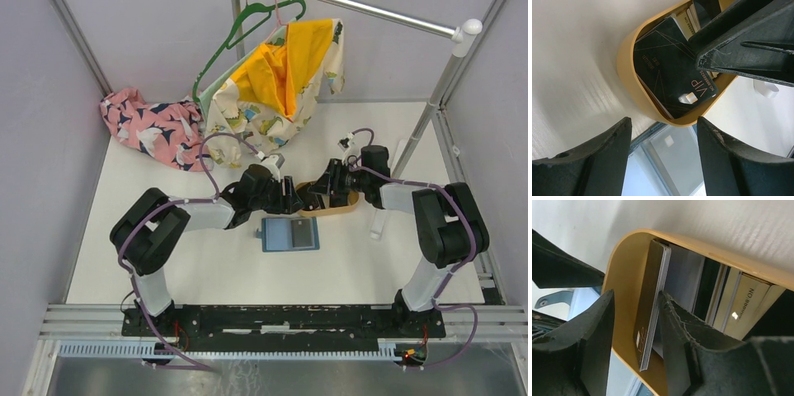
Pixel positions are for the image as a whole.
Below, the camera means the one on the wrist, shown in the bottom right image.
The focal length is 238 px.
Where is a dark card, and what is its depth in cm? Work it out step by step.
Location: (651, 295)
Opposite edges: (638, 363), (661, 243)
Size in the image = sqrt((661 - 638)^2 + (363 - 243)^2) = 122 px
True size: about 8.8 cm
Distance from the camera = focal length * true size / size in the image = 238 * 8.8 / 122 = 17.2 cm
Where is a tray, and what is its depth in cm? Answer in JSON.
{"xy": [624, 267], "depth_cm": 19.4}
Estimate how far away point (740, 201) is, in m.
0.159
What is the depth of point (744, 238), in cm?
15.7
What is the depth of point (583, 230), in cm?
29.9
